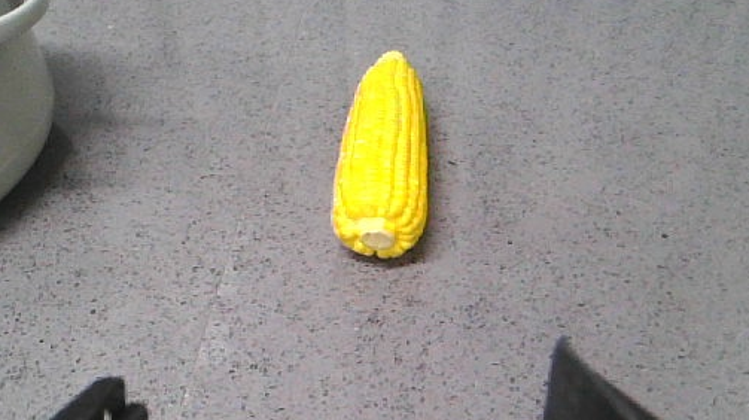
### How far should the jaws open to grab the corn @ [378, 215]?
About 48 mm

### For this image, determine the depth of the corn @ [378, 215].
About 376 mm

